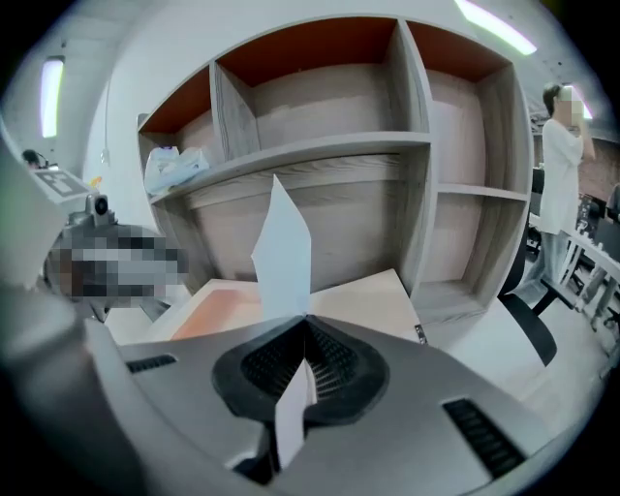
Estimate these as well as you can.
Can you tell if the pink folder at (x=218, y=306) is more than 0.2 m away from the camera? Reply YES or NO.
YES
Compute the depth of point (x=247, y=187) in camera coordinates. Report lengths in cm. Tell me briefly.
The range from the camera to point (x=247, y=187) is 33.4 cm.
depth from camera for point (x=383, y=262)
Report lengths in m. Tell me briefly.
Point (x=383, y=262) is at a depth of 0.362 m.
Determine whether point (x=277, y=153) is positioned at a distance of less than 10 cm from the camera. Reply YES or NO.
NO
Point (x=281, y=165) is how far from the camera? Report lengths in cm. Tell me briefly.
The z-distance from the camera to point (x=281, y=165) is 28.3 cm.
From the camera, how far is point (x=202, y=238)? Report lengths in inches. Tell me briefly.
The estimated depth of point (x=202, y=238) from the camera is 18.2 in.
